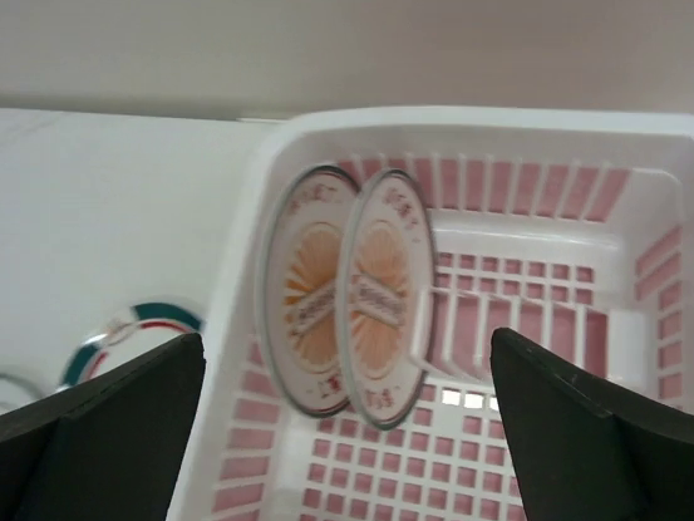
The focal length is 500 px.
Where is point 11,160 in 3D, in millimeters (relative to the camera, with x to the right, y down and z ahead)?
(-413, -123, 624)

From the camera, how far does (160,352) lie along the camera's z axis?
124 millimetres

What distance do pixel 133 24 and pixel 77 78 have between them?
152 millimetres

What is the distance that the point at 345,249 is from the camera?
0.952 feet

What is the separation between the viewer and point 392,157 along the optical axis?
1.239 ft

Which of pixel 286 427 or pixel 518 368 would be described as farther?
pixel 286 427

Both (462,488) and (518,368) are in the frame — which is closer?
(518,368)

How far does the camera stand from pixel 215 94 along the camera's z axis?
55.1 centimetres

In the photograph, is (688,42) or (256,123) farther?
(256,123)

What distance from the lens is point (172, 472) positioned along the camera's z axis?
12.3 centimetres

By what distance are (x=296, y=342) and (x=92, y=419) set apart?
9.67 inches

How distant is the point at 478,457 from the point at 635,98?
0.33m

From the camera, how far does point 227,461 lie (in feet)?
1.08

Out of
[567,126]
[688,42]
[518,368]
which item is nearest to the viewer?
[518,368]

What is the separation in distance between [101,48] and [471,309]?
45.0cm

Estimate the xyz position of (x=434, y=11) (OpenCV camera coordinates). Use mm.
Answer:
(68, -191, 383)

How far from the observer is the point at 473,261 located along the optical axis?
0.44 meters

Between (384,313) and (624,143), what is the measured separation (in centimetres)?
19.5

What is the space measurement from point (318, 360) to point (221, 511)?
118mm

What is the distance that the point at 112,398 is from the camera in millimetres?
96

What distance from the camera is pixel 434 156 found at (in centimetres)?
37.0

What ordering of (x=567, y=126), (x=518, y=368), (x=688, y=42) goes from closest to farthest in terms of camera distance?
(x=518, y=368) < (x=567, y=126) < (x=688, y=42)

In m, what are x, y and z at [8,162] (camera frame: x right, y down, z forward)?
(-0.417, -0.120, 0.623)
